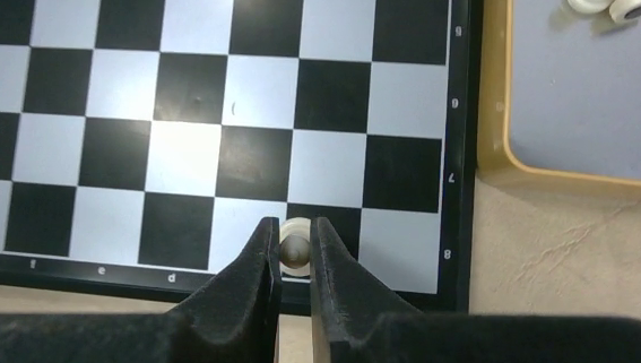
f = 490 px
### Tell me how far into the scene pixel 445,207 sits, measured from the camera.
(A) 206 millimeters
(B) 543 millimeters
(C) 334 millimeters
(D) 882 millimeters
A

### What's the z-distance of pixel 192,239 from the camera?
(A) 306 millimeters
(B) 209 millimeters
B

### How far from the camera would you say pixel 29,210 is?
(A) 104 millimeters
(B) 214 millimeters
B

